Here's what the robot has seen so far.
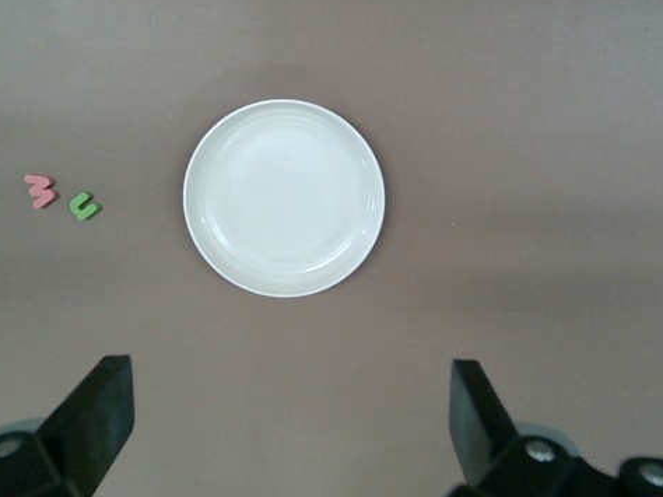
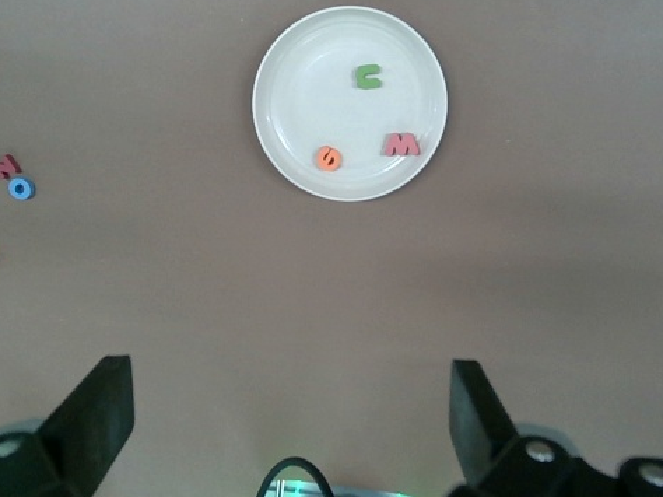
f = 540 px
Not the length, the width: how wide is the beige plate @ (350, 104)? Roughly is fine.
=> 20cm
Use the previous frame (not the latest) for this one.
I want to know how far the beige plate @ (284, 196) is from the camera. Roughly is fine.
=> 55cm
